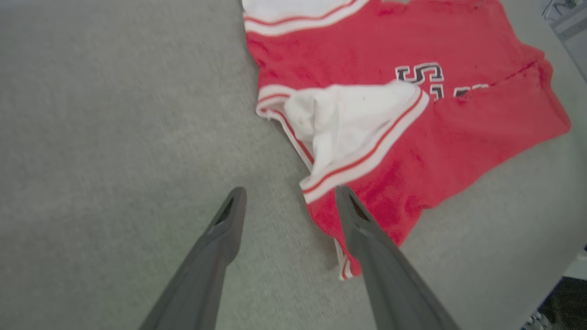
[request] Depth estimate for the spot at [340, 268], please. [centimeters] Just the number.
[reply] 17.7
[request] Depth estimate for the spot at [503, 210], please. [centimeters] Just the number.
[reply] 26.4
[request] Depth estimate for the spot at [80, 136], please. [centimeters] Just the number.
[reply] 16.9
[request] Depth estimate for the spot at [445, 264], please. [centimeters] Just the number.
[reply] 22.2
[request] Depth estimate for the spot at [428, 144], please. [centimeters] Just the number.
[reply] 21.5
